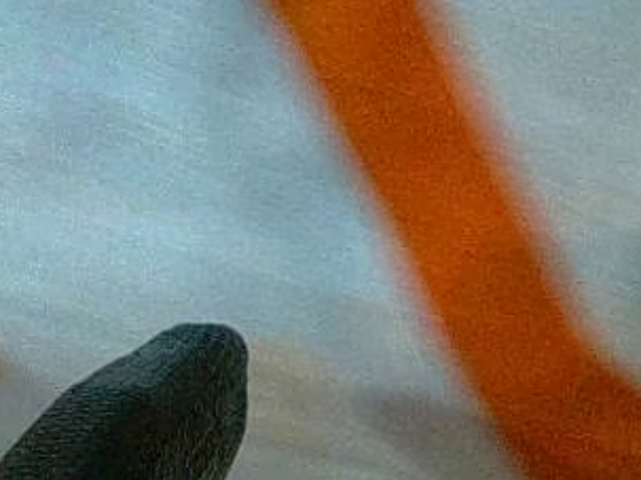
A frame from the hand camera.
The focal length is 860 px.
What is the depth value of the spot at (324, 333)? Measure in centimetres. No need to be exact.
13 cm
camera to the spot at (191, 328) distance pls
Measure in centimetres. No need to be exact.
11 cm
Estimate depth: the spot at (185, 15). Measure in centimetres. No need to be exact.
11 cm
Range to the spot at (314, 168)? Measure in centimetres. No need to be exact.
11 cm
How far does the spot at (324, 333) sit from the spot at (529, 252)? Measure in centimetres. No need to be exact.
4 cm
